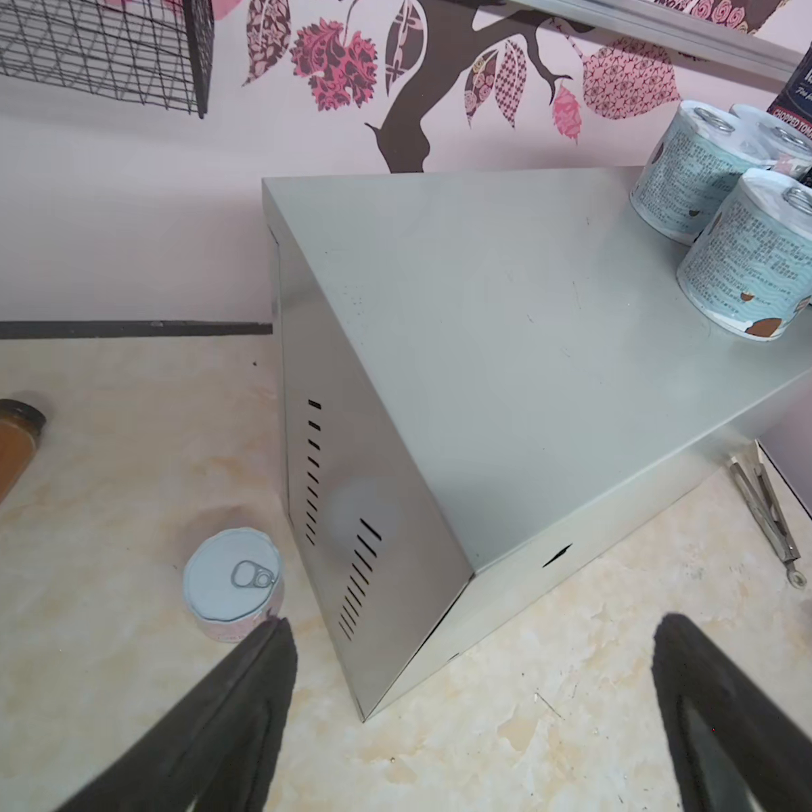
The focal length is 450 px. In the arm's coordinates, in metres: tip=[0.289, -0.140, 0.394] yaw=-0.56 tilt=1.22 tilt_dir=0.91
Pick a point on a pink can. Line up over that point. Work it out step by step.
Pink can: pixel (233, 583)
Where the gripper would land: (345, 789)
Error right in the picture ~ -0.116 m
Error up in the picture ~ 0.119 m
Picture right, in the arm's axes = (cos(yaw), sin(yaw)) = (cos(-0.56), sin(-0.56)) = (0.847, -0.531)
Picture up, in the arm's axes = (-sin(yaw), cos(yaw)) = (0.531, 0.847)
Move = error right * picture right + error up * picture up = -0.116 * (0.847, -0.531) + 0.119 * (0.531, 0.847) = (-0.035, 0.162) m
Goal = tip + move = (0.289, -0.140) + (-0.035, 0.162) = (0.254, 0.022) m
Length of the move = sqrt((-0.035)**2 + 0.162**2) = 0.166 m
Lined up to begin with (within 0.02 m)? 0.166 >= 0.02, so no
